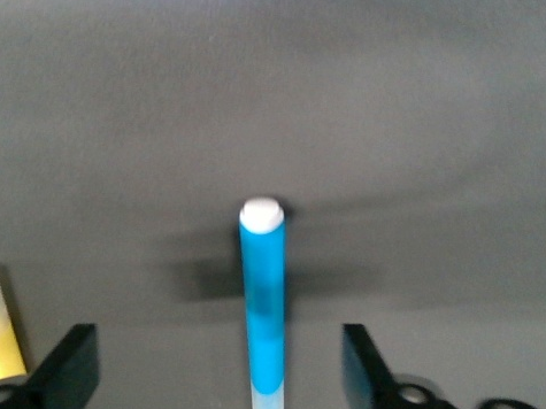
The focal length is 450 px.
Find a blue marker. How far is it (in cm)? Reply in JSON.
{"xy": [261, 217], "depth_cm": 14.6}
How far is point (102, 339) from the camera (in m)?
0.196
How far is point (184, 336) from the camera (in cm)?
19.0
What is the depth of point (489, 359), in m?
0.182
